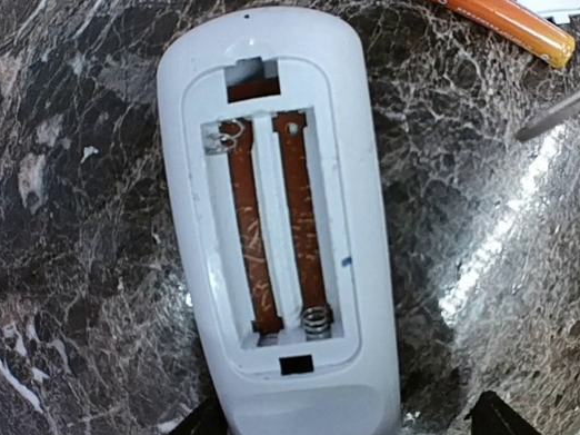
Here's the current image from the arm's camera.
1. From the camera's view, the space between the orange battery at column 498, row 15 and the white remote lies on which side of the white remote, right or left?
Right
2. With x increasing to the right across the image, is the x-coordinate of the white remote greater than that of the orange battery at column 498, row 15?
No
